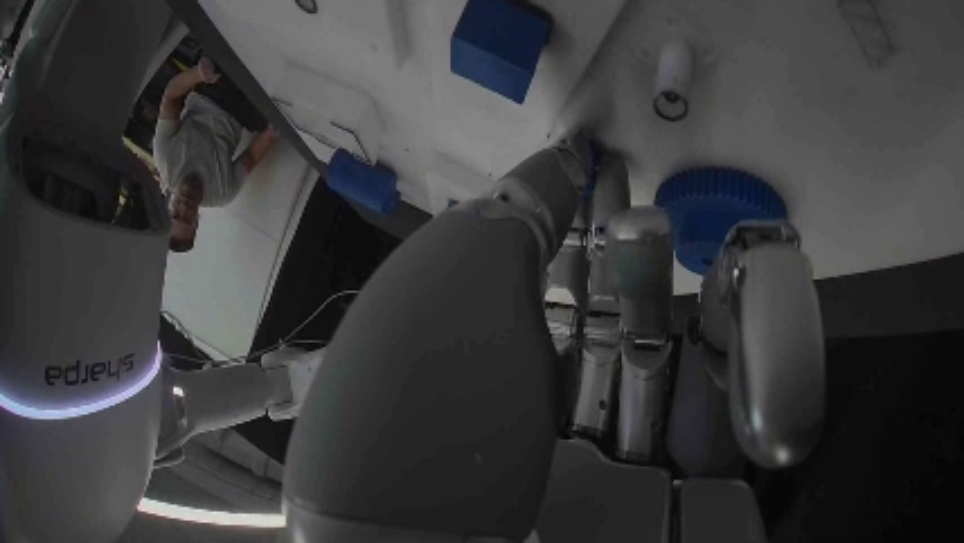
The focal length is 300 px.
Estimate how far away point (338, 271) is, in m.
1.384
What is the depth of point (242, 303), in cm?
121.2
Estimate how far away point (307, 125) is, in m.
0.175
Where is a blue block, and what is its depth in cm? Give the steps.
Position in the image: (498, 39)
Opposite edges: (481, 84), (516, 1)
Size in the image = √((516 − 481)² + (84 − 1)²) = 90 px
Actual size ≈ 2.0 cm
Distance from the camera = focal length × actual size ÷ size in the image = 300 × 2.0 ÷ 90 = 6.7 cm
